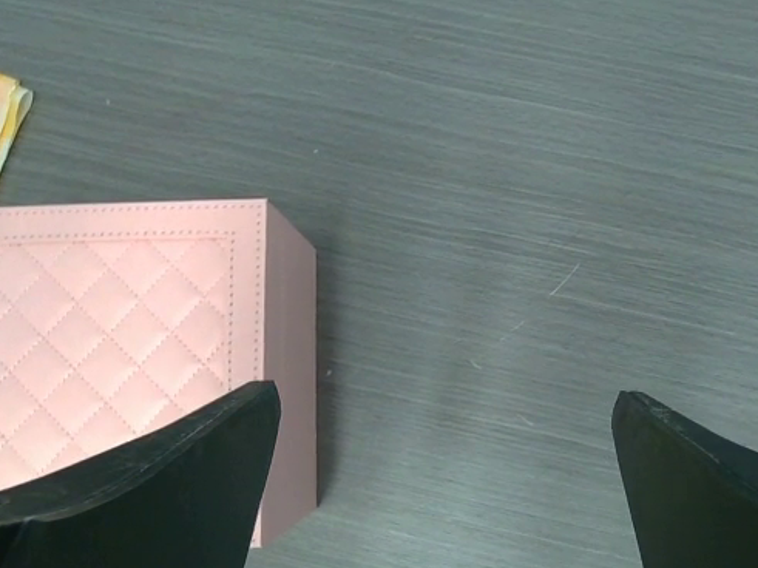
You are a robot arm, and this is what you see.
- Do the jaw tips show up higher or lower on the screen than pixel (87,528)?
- The jaw tips are higher in the picture.
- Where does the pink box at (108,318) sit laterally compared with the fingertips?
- That's 168 mm left.
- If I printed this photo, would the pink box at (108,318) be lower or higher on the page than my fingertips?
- In the photo, the pink box at (108,318) appears higher than the fingertips.
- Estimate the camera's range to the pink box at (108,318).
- 298 mm.
